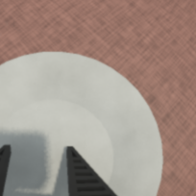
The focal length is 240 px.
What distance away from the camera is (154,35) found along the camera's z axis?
22.1 centimetres

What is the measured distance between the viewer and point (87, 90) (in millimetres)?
186

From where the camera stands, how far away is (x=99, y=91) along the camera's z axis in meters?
0.186

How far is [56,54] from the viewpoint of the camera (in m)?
0.182

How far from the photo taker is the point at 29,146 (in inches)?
6.80

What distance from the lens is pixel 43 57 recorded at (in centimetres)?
18.1
